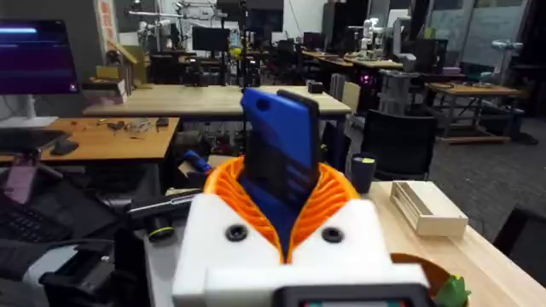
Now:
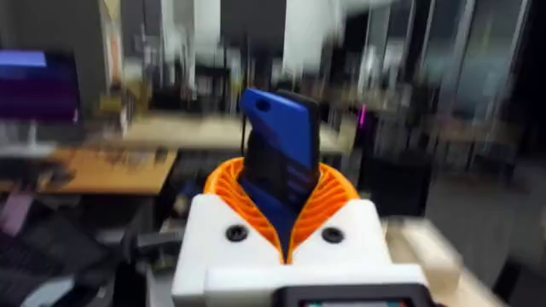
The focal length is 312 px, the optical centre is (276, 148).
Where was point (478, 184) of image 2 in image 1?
[482, 142]
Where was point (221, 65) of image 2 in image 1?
[218, 26]
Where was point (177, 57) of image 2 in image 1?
[172, 21]
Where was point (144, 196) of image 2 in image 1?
[150, 160]
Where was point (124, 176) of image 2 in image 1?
[127, 144]
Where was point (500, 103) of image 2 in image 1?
[509, 58]
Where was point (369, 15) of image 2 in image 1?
out of view
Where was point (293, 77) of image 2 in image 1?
[294, 38]
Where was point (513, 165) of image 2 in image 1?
[519, 122]
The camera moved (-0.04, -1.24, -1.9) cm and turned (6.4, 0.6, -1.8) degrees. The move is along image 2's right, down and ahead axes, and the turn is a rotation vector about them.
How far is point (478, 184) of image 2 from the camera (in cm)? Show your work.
Match in image 1: (482, 142)
Lens distortion: small
Corrected for the turn = (482, 142) rotated by (-6.4, -0.6, 1.8) degrees = (478, 183)
Parallax in y = 183 - 184 = -1 px, too small to triangulate
Estimated depth: about 426.7 cm
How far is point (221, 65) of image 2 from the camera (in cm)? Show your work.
Match in image 1: (218, 26)
Lens distortion: small
Corrected for the turn = (218, 26) rotated by (-6.4, -0.6, 1.8) degrees = (220, 63)
Parallax in y = 63 - 65 = -2 px, too small to triangulate
Estimated depth: about 446.5 cm
